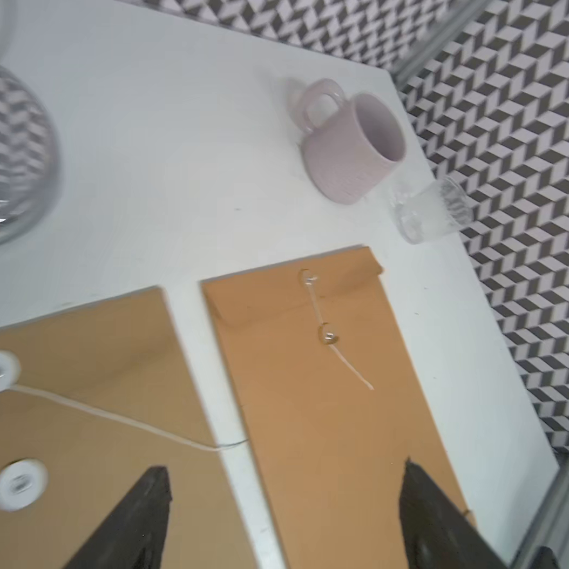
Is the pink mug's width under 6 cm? nope
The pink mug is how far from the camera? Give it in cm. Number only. 39.6
